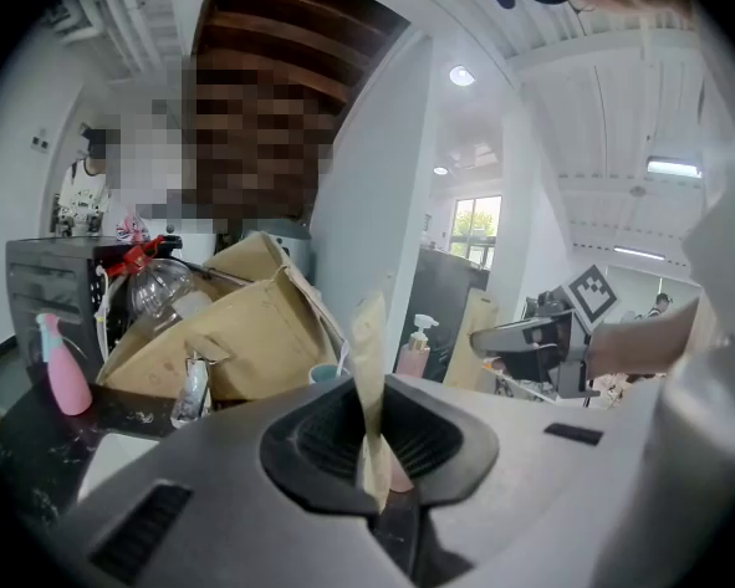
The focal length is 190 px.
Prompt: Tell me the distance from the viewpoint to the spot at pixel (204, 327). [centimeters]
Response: About 28.2 centimeters

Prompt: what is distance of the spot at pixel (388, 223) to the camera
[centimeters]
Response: About 84.0 centimeters

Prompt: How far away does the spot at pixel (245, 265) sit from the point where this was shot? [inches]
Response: About 27.7 inches

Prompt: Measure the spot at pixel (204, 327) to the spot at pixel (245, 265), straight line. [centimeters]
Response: About 50.5 centimeters

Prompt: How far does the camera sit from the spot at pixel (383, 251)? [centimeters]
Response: About 86.2 centimeters

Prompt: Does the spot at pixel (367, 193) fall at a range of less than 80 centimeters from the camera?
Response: No

